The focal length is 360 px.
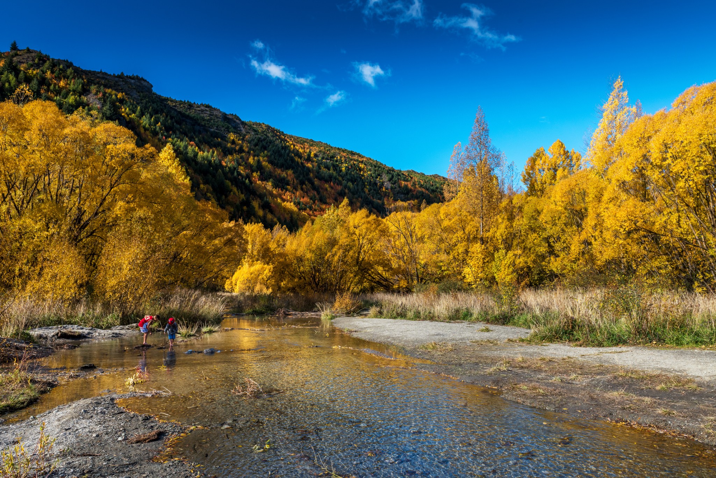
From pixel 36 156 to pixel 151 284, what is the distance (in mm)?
8203

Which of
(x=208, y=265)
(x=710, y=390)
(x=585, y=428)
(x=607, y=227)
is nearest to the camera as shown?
(x=585, y=428)

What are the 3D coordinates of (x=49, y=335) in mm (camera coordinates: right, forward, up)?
(-9290, 10867, -2919)

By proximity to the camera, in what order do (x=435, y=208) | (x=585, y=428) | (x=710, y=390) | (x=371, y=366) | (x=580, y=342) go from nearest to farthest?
(x=585, y=428), (x=710, y=390), (x=371, y=366), (x=580, y=342), (x=435, y=208)

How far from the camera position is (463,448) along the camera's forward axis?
151 inches

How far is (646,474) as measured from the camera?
3242 mm

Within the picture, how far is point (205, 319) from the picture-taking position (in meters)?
17.6

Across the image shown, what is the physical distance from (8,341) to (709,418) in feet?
42.7

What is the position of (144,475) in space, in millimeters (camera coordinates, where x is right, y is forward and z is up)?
(-1806, 3051, -1997)

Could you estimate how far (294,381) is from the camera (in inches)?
264

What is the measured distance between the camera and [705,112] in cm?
1437

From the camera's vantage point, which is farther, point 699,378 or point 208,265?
point 208,265

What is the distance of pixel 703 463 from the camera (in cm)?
345

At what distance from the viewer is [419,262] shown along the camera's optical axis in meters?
29.2

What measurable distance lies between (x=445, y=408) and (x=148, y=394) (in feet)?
15.0

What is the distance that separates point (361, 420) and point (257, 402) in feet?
5.53

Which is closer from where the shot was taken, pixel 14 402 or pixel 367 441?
pixel 367 441

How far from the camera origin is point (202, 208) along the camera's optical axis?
2655 centimetres

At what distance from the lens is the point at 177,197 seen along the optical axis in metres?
23.4

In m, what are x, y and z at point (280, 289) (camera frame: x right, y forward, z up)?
(-6.91, 32.31, -4.51)

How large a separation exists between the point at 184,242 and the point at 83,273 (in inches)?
337

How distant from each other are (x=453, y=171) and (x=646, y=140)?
13.7 meters

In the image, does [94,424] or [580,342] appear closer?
[94,424]
